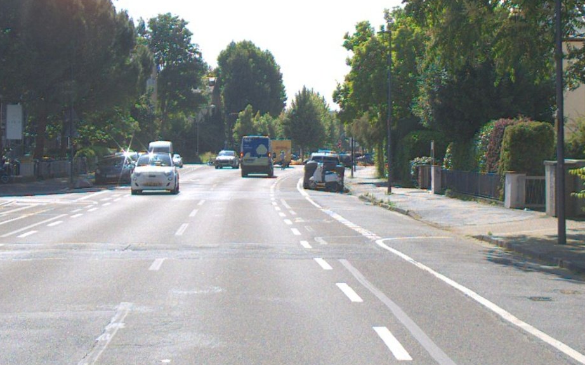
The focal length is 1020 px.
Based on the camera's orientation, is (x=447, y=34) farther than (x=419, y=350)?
Yes

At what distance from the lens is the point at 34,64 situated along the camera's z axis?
153 ft

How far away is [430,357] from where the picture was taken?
25.8ft

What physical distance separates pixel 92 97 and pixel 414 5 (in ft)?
128

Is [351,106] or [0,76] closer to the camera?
[0,76]

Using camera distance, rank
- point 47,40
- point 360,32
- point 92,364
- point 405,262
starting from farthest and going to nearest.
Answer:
point 360,32
point 47,40
point 405,262
point 92,364

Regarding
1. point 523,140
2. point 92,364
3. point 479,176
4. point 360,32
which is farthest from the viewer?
point 360,32

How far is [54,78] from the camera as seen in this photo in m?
48.1

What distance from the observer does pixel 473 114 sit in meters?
36.9

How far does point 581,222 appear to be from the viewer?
23.3 metres

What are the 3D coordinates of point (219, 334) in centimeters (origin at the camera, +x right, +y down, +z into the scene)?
(-59, 117, 828)

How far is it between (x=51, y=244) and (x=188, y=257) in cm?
317

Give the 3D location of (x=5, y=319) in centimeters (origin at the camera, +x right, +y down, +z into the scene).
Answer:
(-256, 116, 907)

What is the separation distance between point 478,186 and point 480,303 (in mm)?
22724

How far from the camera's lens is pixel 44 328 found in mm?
8508

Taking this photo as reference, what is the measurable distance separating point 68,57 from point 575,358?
42.3 metres

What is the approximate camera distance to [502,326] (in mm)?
9225

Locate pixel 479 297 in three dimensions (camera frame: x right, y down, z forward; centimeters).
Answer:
(199, 116, 1104)

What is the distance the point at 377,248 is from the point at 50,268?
582 cm

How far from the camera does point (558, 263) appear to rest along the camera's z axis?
15.4 meters

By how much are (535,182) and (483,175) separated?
148 inches

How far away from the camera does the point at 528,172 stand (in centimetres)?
2934

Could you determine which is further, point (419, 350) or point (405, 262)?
point (405, 262)
